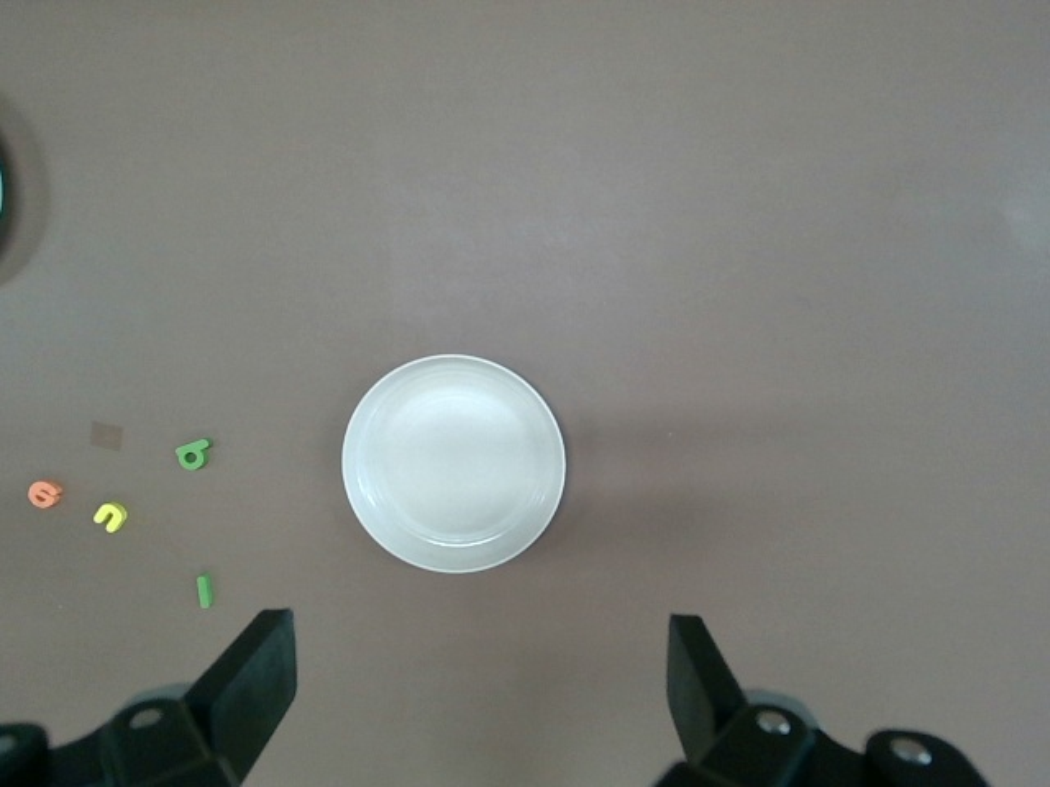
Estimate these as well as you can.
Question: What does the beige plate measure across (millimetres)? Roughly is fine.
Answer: 200 millimetres

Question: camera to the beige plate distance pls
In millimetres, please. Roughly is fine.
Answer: 584 millimetres

